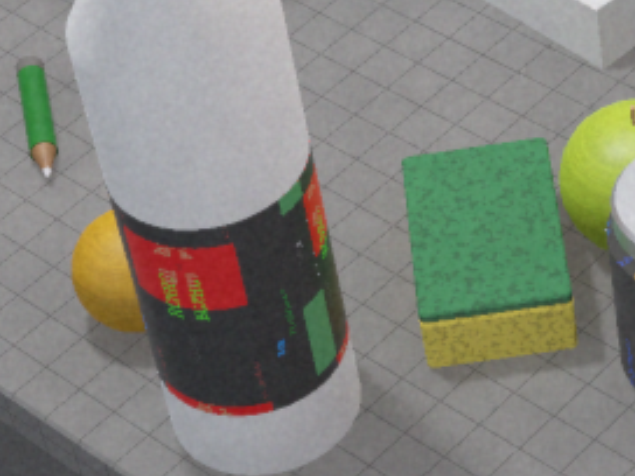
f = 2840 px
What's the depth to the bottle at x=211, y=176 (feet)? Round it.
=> 4 ft
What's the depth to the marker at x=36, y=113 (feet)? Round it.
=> 5 ft
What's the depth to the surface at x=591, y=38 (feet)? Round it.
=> 5 ft
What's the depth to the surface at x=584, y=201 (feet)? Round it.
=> 4 ft
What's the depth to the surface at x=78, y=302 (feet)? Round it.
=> 4 ft
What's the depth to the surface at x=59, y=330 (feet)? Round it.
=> 4 ft
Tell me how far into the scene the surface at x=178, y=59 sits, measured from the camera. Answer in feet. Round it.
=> 4 ft
